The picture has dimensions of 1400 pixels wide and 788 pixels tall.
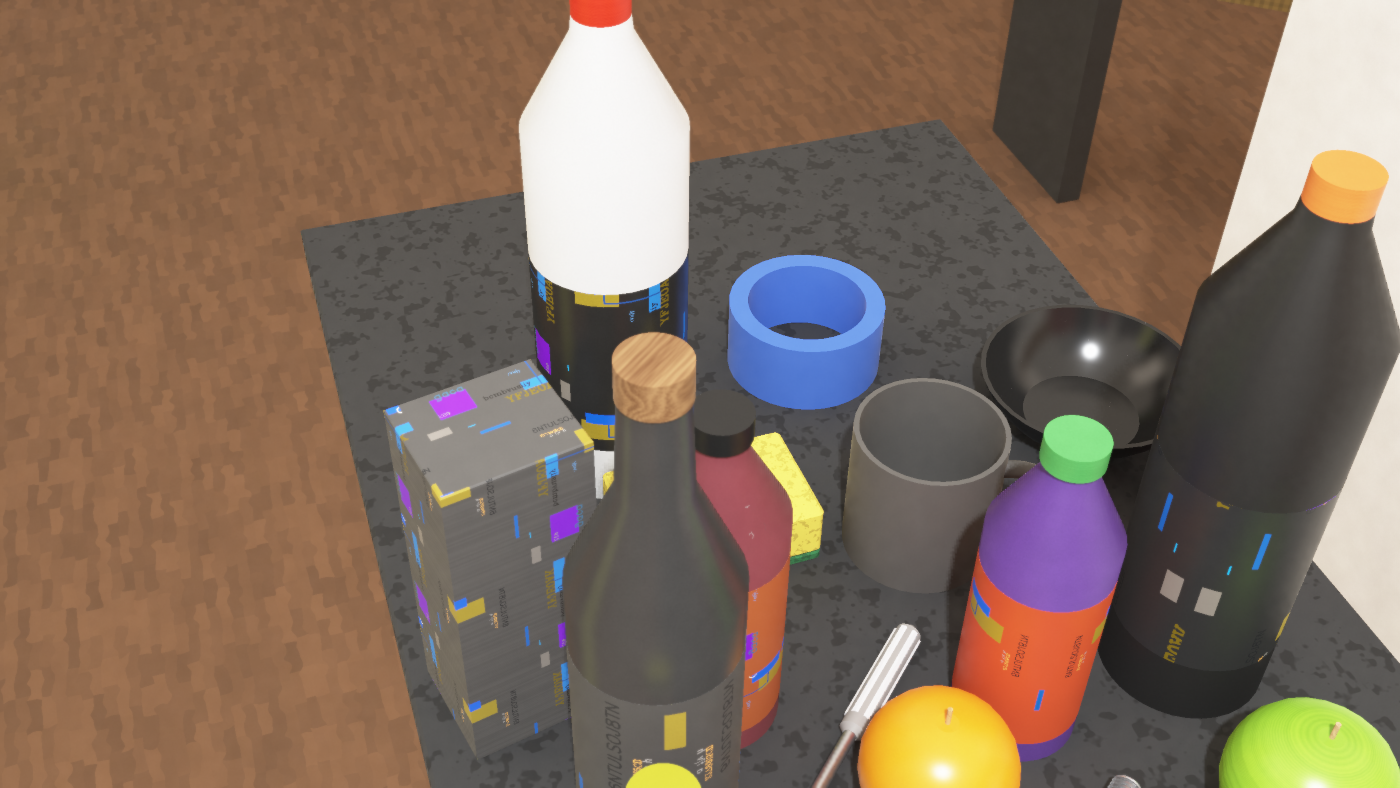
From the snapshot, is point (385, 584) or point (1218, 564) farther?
point (385, 584)

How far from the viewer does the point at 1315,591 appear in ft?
2.815

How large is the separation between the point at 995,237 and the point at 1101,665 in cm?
39.1

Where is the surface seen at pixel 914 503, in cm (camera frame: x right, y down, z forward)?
(11.4, 5.8, 80.7)

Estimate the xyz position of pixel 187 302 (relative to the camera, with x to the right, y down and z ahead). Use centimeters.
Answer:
(-83.1, -14.8, 245.8)

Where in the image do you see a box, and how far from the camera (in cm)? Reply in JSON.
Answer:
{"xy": [493, 544], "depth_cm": 67.4}

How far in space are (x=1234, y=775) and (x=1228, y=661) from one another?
6.9 centimetres

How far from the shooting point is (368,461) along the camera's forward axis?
92.5 cm

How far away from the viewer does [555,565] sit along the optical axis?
705 millimetres

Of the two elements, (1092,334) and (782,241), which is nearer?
(1092,334)

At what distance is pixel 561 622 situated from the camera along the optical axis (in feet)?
2.406

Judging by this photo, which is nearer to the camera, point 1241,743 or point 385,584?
point 1241,743

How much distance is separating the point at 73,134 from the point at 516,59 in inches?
33.54

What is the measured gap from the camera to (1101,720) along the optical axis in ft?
2.591

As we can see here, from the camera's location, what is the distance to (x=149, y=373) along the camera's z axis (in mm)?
2327

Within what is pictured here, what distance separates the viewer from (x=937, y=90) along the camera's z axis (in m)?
2.986

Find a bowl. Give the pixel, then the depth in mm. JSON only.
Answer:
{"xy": [1081, 372], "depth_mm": 987}

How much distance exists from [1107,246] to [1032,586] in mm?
2028

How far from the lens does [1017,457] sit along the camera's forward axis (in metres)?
0.936
